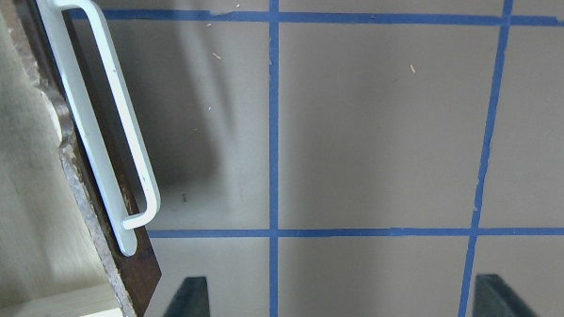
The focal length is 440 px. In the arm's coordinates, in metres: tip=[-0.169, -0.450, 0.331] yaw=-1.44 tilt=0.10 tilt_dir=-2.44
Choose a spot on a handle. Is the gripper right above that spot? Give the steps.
Handle: at (51, 3)
Where the gripper would land: (309, 127)
Offset right in the image ≈ -0.171 m
Offset up in the image ≈ 0.114 m
Image right, in the arm's axes = (cos(yaw), sin(yaw)) = (cos(-1.44), sin(-1.44)) = (0.130, -0.991)
Image up, in the arm's axes = (-sin(yaw), cos(yaw)) = (0.991, 0.130)
Move = offset right × image right + offset up × image up = -0.171 × (0.130, -0.991) + 0.114 × (0.991, 0.130) = (0.091, 0.184) m
New position = tip + move = (-0.169, -0.450) + (0.091, 0.184) = (-0.078, -0.266) m
Length of the move = √(0.091² + 0.184²) = 0.205 m
Lined up (within 0.02 m)? 0.205 ≥ 0.02, so no
